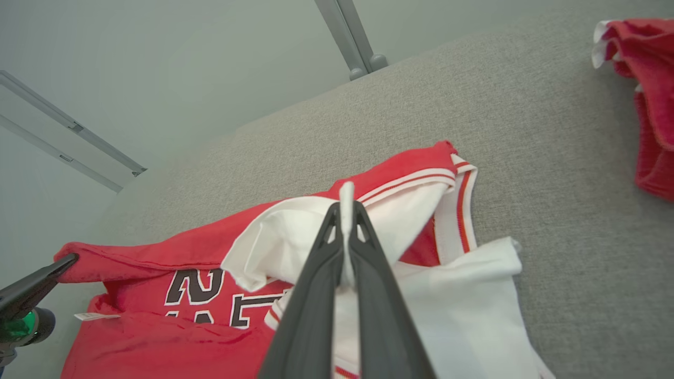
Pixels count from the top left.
depth check: pixel (375, 72) vs pixel (193, 237), which is farther
Reply in plain English.
From the camera's viewpoint, the farther of pixel (375, 72) and pixel (193, 237) is pixel (375, 72).
Estimate the camera's range to pixel (544, 67). In mm, please. Reply in plain English.
Pixel (544, 67) is at a depth of 202 mm.
What's the 3D distance pixel (616, 78) to pixel (544, 67)? In mm, please. Reply in plain English.
The straight-line distance between pixel (616, 78) and pixel (544, 67) is 48 mm.
Check if pixel (458, 218) is closer to camera than pixel (290, 115). Write 1 for yes and 0 for no.
1
how far away is pixel (215, 75) from the camera in this shot
In mm, please. Reply in plain English.
Pixel (215, 75) has a depth from the camera of 689 mm.
Give me the direct distance from pixel (458, 218) to pixel (290, 115). In mm, please. Reply in plain English.
Measured point to point, pixel (458, 218) and pixel (290, 115) are 279 mm apart.
